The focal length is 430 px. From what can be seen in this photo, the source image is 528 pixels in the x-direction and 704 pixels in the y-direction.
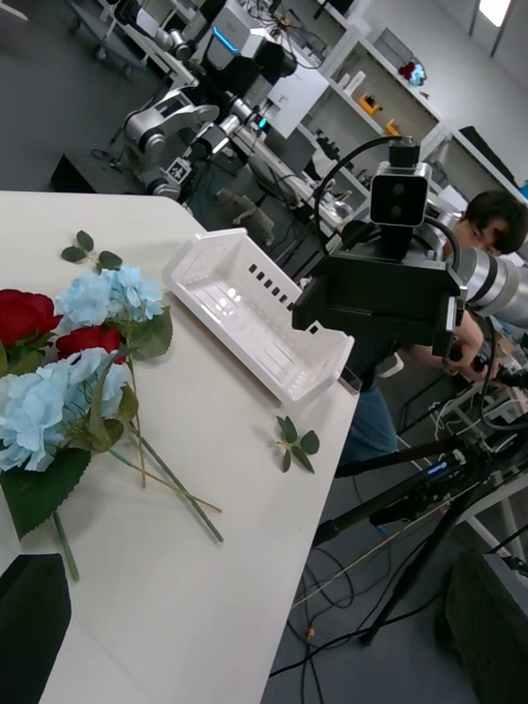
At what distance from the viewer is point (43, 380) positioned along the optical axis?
39.5 centimetres

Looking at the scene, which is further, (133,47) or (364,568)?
(133,47)

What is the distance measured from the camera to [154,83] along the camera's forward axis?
4744 millimetres

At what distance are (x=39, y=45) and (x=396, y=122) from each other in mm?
3652

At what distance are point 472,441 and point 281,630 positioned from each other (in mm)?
950

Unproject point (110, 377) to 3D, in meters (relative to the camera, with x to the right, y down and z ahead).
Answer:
(-0.145, 0.025, 0.414)

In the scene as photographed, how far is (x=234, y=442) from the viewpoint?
25.92 inches

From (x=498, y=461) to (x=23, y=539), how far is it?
1110mm

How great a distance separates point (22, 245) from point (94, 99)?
369.7 centimetres

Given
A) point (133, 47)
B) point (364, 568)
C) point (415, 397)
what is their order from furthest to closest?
point (133, 47) > point (415, 397) > point (364, 568)

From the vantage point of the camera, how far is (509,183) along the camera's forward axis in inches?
181.36

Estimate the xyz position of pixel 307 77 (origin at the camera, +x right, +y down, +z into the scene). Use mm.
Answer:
(282, -1692, 2628)

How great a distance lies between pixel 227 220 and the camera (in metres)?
3.724

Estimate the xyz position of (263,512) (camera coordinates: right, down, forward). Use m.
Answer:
(0.003, 0.224, 0.602)

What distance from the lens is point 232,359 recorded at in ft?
2.667

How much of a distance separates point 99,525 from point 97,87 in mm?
4420

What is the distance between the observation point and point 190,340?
2.498 ft

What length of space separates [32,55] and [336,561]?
412.4 cm

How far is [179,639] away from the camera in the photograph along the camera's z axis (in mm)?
411

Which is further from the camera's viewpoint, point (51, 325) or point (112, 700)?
point (51, 325)

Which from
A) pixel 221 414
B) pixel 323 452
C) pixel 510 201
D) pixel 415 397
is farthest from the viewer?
pixel 415 397

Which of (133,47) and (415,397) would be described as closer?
(415,397)

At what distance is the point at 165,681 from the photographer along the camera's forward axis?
0.379m
